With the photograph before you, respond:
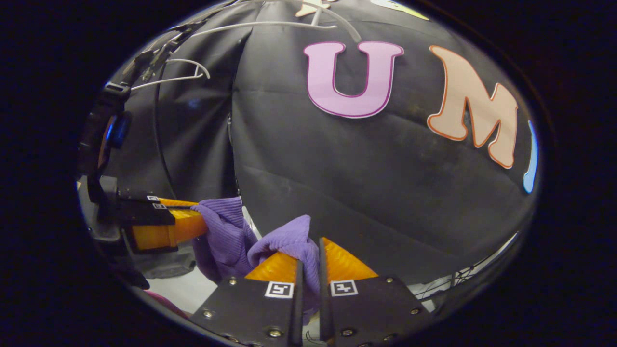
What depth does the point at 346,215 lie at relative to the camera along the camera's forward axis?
0.51 metres

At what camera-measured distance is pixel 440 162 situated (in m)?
0.28

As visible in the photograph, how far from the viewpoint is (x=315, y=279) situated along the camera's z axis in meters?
0.08

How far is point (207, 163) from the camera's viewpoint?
1.987 ft

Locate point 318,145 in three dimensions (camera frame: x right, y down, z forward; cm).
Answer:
(2.8, -10.9, 45.8)

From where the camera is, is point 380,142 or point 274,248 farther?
point 380,142

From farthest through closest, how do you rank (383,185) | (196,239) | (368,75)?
(383,185) > (368,75) > (196,239)

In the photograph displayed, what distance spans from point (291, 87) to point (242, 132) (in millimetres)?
317

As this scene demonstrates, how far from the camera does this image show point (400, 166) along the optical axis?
0.35 m

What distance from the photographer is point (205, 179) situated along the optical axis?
0.62 m

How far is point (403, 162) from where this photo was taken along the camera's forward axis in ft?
1.13

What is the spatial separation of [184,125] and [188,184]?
304 mm

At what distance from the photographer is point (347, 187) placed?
465 millimetres

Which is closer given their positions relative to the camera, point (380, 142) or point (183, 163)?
point (380, 142)

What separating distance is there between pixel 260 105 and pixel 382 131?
435 mm

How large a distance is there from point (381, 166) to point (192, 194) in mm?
790

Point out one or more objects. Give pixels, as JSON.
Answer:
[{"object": "white hanger", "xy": [183, 78]}]

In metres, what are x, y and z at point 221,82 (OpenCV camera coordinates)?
(-0.373, -0.461, 0.454)
